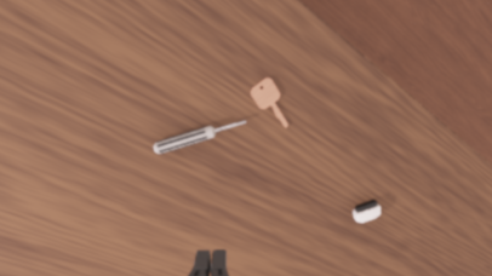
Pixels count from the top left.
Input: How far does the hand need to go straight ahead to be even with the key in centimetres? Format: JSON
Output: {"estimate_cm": 20.0}
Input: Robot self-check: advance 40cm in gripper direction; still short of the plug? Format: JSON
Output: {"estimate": false}
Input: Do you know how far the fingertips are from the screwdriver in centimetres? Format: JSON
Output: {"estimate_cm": 19.2}
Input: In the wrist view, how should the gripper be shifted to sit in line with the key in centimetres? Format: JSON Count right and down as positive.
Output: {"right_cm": 5.0, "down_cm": -7.1}
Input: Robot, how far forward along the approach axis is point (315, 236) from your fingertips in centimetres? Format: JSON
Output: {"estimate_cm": 24.7}
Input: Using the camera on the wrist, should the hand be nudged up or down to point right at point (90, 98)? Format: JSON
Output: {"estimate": "up"}
